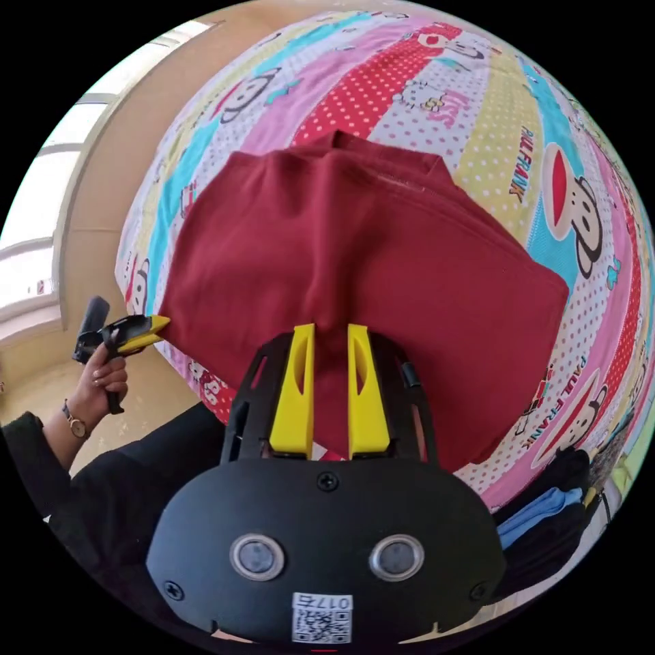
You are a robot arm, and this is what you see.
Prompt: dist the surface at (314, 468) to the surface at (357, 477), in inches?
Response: 0.5 inches.

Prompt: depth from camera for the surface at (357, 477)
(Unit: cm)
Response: 4.5 centimetres.

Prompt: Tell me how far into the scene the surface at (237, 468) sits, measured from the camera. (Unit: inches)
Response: 1.8 inches.

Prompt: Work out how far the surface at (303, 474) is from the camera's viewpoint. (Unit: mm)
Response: 46 millimetres.

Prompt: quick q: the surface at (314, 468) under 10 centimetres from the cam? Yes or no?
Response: Yes.

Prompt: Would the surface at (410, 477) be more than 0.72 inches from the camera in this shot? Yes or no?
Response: Yes.

